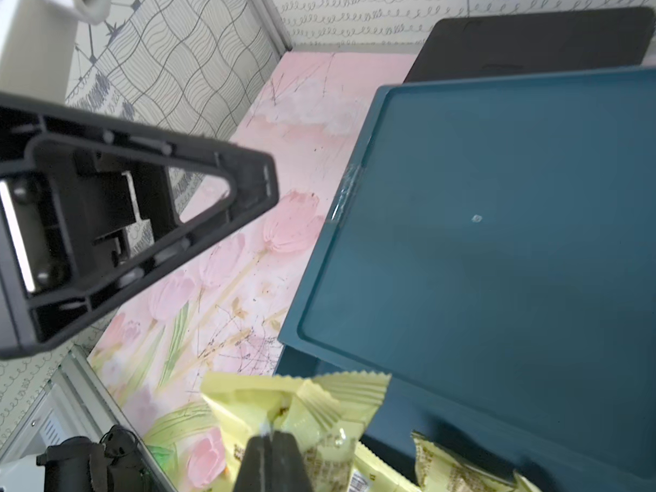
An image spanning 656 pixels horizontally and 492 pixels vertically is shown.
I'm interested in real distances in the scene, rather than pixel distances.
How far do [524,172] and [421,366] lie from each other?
0.119 metres

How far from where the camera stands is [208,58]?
26.63 inches

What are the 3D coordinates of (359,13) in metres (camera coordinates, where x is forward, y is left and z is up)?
(0.660, -0.049, 0.381)

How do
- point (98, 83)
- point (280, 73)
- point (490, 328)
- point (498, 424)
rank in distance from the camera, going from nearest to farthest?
1. point (498, 424)
2. point (490, 328)
3. point (98, 83)
4. point (280, 73)

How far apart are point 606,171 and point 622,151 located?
0.014 m

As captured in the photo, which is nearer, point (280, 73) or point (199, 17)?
point (199, 17)

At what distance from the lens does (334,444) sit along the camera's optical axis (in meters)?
0.097

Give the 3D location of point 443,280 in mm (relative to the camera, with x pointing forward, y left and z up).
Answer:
(217, -62, -18)

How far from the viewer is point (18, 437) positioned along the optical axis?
55.9 centimetres

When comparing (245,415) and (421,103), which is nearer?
(245,415)

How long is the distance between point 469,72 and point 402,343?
0.397 m

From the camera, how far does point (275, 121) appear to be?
2.261ft

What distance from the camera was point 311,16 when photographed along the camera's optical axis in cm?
71.4

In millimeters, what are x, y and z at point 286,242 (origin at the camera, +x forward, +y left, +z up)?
(550, 67, 5)

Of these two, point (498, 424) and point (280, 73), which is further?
point (280, 73)

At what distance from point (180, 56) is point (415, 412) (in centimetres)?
65.5

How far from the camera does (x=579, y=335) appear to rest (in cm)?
18.6

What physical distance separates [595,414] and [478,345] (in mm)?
47

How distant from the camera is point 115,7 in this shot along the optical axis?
0.517m

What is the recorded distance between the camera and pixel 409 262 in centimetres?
22.8

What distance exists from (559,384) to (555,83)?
0.167m

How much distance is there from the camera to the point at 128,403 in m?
0.518

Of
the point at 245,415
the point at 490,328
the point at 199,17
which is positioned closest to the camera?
the point at 245,415
